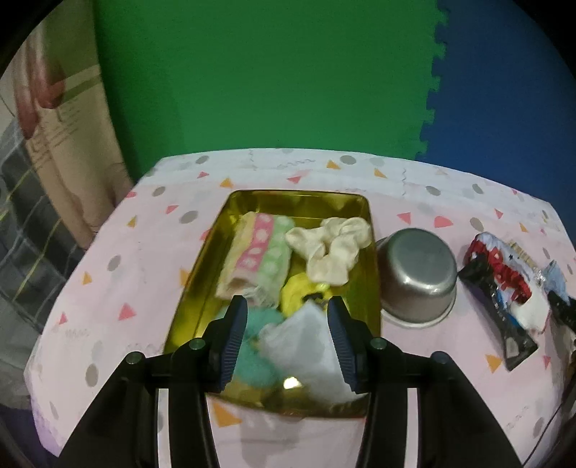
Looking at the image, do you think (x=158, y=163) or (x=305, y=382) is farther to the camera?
(x=158, y=163)

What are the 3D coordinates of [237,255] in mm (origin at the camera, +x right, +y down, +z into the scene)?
(-50, 10, 220)

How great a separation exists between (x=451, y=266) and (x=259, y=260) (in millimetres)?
206

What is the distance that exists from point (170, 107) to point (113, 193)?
0.272m

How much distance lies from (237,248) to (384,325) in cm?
17.4

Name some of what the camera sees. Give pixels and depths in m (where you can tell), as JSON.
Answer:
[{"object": "white cloth", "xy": [306, 346], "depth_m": 0.133}, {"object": "upturned steel bowl", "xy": [418, 277], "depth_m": 0.188}, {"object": "gold tray", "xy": [212, 245], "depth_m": 0.237}, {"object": "red-and-white scrunchie", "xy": [504, 266]}, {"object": "cream scrunchie", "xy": [331, 248], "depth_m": 0.226}, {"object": "striped dotted towel", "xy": [256, 259], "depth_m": 0.216}]

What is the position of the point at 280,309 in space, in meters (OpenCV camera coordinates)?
(-0.006, 0.061, 0.204)

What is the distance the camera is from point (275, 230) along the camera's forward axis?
0.255 meters

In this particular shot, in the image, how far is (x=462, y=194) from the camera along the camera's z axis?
31.8 cm

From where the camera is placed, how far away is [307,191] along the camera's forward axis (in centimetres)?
26.7

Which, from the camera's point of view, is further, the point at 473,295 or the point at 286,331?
the point at 473,295

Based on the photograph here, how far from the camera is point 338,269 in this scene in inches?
8.41

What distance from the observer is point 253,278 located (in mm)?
190

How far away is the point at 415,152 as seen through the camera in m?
0.387

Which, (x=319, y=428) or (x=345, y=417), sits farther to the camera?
(x=319, y=428)

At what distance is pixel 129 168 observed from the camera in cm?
55.0

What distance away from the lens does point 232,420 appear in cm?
15.2

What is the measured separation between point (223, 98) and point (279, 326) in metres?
0.452
